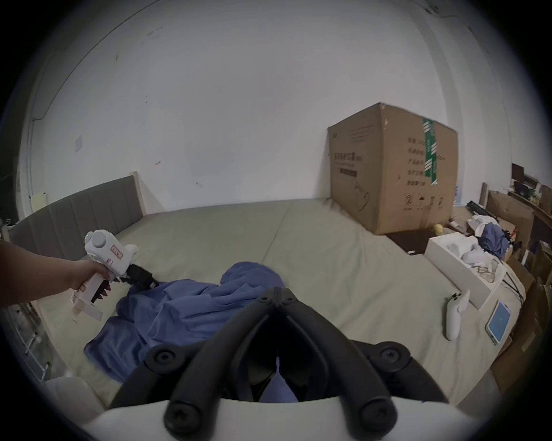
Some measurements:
Q: Where along the depth axis is point (315,224), counting from the camera (millimetres)? Roughly is fine. Just the number.
A: 684
Q: How far does point (276,170) sit from point (388,246) (millimetres)? Roughly is fine. Just the number.
A: 811
Q: How far does point (276,170) lie from the point of view of this shot (millimetres)? Roughly is fine. Just the number.
A: 1050
Q: Estimate how far from the lens point (285,191) is. In millimetres, please. Roughly is fine. Just the number.
A: 1101
Q: What's the range from the camera to point (388,246) (millimetres)? Roughly is fine. Just the number.
A: 467
Q: which is deeper point (316,182) or point (290,115)
A: point (316,182)
Q: In this picture, how far from the camera is point (166,259) (millimetres)? Roughly is fine. Just the number.
A: 471
Q: Measure the straight-line distance from point (315,224) to point (285,191). In millimetres, please. Roughly is fine. Just the number.
A: 478
